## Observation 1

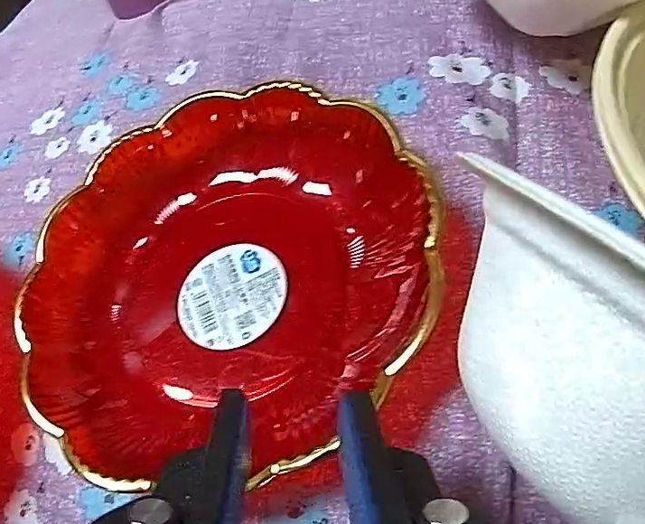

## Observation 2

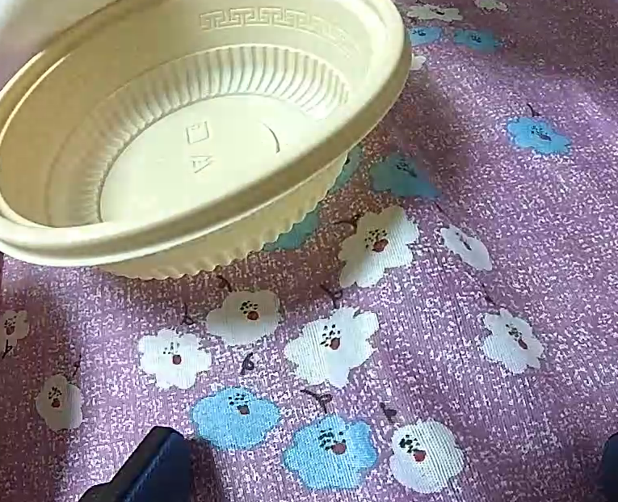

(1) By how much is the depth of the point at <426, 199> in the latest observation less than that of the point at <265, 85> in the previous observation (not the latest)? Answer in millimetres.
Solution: 77 mm
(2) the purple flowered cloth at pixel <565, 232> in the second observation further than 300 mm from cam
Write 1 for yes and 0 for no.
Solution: 0
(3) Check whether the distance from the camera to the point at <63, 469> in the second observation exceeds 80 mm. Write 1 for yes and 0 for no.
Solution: 1
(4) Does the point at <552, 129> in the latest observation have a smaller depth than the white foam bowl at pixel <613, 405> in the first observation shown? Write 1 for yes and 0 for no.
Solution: 0
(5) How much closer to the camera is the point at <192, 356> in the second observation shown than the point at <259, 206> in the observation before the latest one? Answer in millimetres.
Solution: 88 mm
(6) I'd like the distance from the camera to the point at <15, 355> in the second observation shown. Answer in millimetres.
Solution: 143 mm
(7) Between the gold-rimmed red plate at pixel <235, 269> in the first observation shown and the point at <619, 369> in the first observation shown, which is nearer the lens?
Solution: The point at <619, 369> in the first observation shown
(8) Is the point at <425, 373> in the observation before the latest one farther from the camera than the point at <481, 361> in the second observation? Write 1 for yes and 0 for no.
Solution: 1
